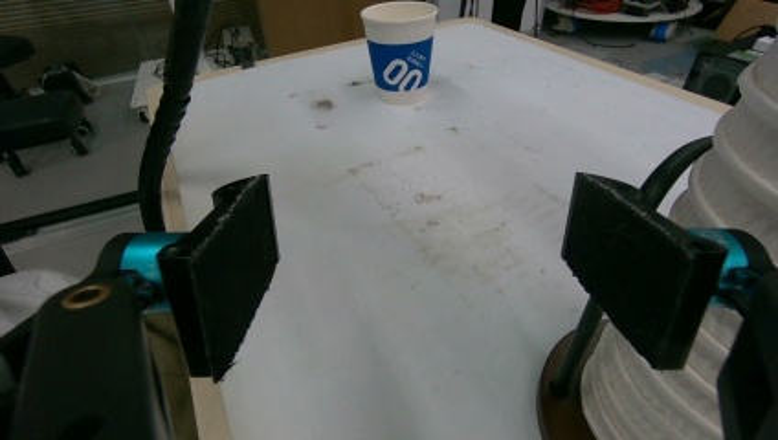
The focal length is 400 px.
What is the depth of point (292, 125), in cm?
42.5
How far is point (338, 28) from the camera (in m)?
1.805
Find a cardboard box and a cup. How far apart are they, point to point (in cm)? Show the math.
Cardboard box: pixel (307, 24), depth ≈ 173.0 cm
Cup: pixel (399, 22), depth ≈ 38.9 cm
Gap in the image plane ≈ 75.1 cm
Depth gap = 173.0 − 38.9 = 134.1 cm
Straight-line distance = √(gap in the image plane² + depth gap²) = √(75.1² + 134.1²) = 153.7 cm
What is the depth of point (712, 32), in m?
2.646
